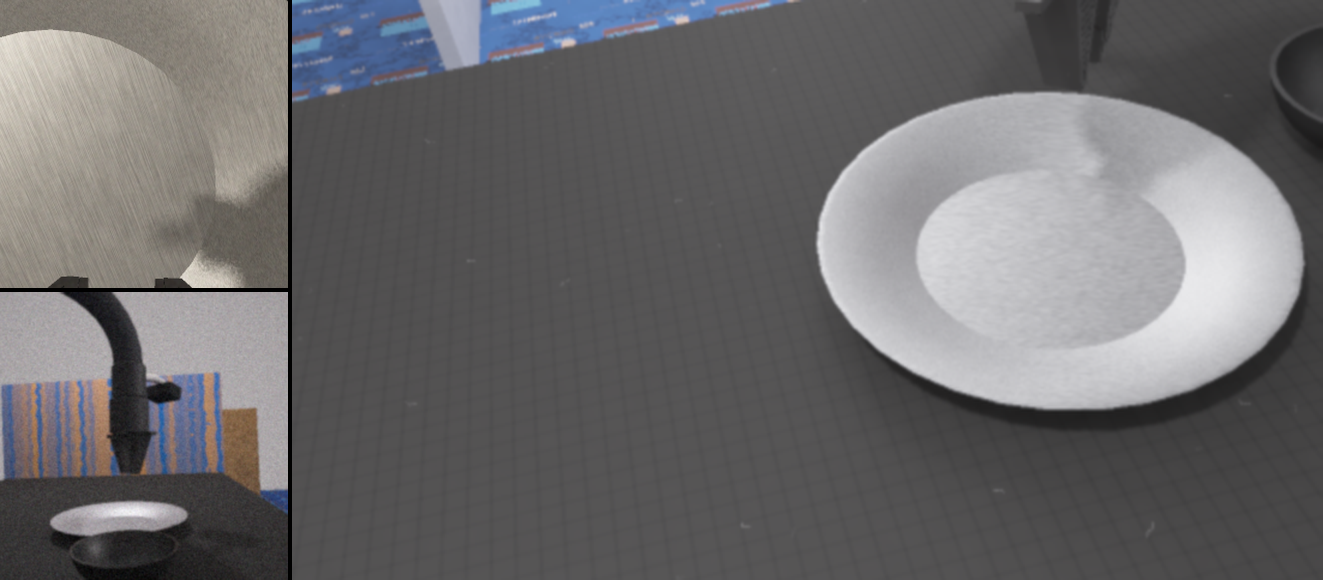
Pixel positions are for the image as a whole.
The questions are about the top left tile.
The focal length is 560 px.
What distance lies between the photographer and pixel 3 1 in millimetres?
199

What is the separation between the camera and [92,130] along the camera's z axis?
0.22 meters

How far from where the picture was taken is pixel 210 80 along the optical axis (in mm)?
210

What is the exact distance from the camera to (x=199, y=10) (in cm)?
19.8

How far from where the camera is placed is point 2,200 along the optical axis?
0.23 meters

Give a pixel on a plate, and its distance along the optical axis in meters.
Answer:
[64,141], 0.220 meters
